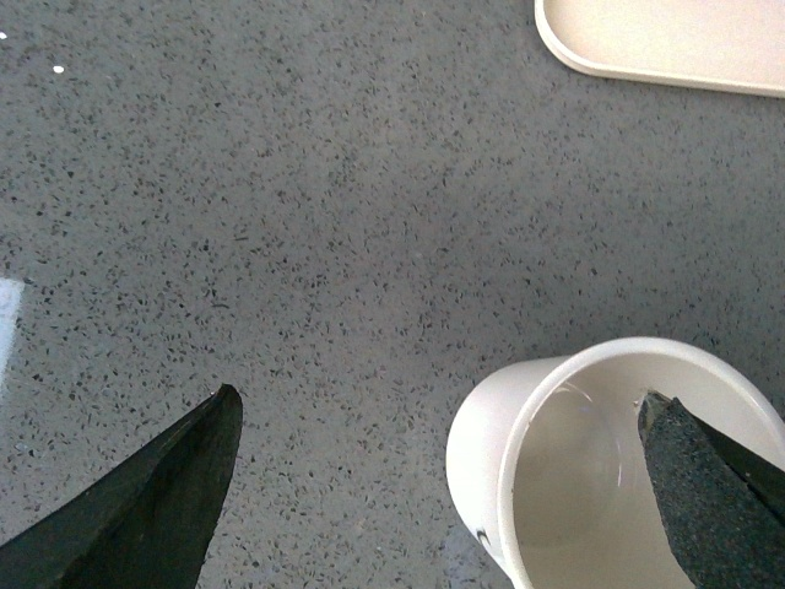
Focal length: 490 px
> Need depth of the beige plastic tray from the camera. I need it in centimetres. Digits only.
27.2
